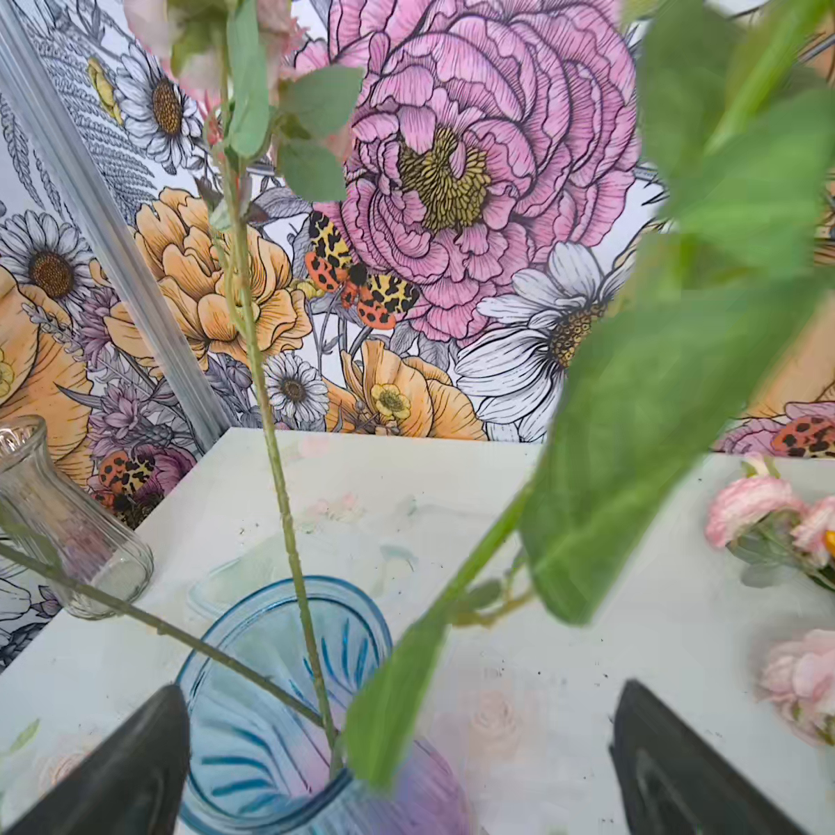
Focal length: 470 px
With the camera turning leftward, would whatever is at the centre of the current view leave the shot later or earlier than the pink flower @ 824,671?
Later

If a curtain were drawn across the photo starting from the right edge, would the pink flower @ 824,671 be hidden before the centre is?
Yes

